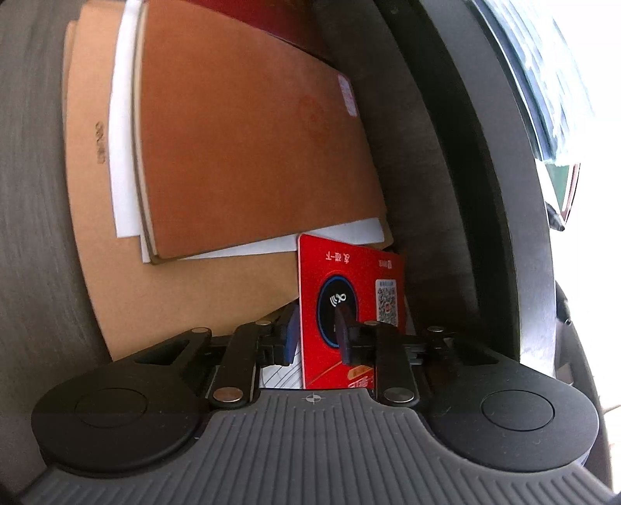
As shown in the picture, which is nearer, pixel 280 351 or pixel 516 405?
pixel 516 405

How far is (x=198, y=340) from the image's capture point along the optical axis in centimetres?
8.0

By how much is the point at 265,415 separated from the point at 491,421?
0.048m

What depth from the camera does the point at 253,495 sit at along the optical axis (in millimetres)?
32

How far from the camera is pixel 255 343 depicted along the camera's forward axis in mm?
81

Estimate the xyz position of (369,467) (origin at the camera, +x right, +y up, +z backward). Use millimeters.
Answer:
(9, -37, -38)

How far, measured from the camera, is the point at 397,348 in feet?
0.259

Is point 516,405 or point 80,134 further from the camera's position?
point 80,134

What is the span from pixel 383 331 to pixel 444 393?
37mm

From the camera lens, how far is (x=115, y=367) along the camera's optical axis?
0.058 m

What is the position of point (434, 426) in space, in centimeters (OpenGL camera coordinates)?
(2.4, -3.6, -4.7)

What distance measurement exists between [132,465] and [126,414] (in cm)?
1.6

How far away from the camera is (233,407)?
0.173 ft

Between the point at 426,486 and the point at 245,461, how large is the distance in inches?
1.21

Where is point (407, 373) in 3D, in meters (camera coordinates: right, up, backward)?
(0.022, -0.031, -0.065)

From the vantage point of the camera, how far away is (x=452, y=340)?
0.081m

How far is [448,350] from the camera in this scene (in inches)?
2.90

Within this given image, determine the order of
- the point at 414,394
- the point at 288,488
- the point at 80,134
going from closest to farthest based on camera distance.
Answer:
the point at 288,488 → the point at 414,394 → the point at 80,134

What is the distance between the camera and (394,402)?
5.4cm

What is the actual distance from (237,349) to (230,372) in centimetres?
1.2

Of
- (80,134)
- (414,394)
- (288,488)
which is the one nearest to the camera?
(288,488)
